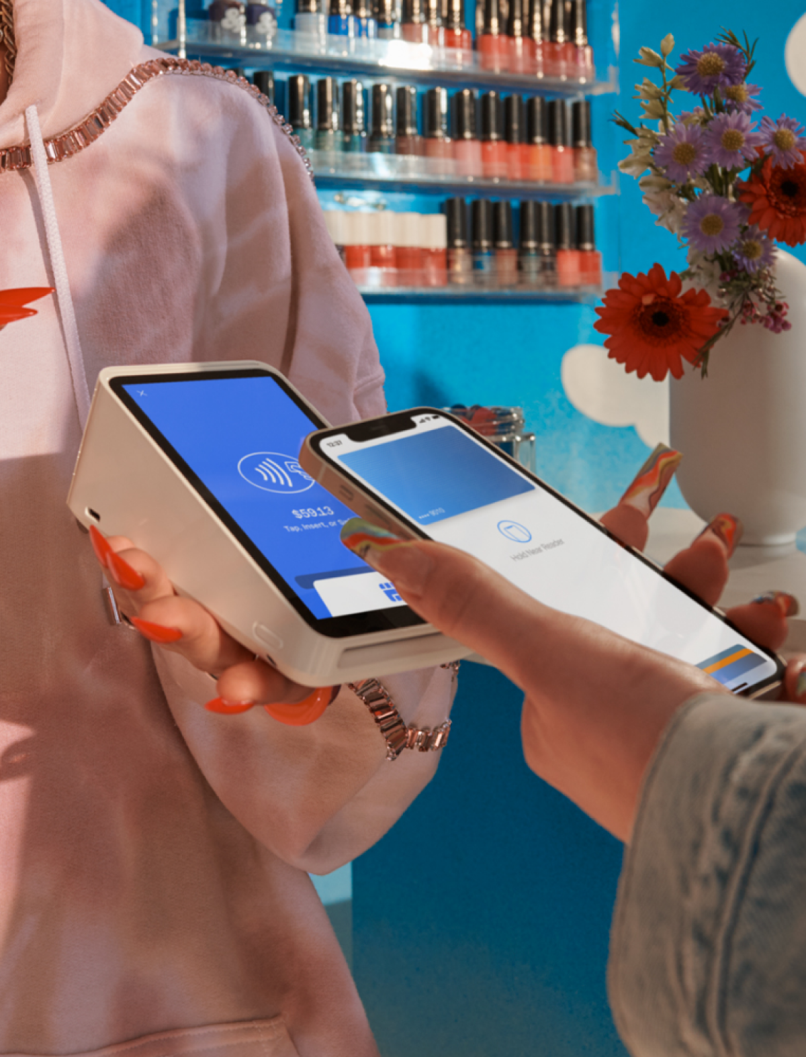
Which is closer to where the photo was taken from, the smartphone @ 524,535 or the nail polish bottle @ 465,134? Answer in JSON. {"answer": "smartphone"}
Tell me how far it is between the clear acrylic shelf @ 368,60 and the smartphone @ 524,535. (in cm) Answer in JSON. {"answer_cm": 85.3}
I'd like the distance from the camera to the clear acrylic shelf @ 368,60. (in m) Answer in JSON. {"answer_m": 1.140}
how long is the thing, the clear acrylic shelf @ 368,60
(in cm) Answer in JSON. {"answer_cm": 36.0}
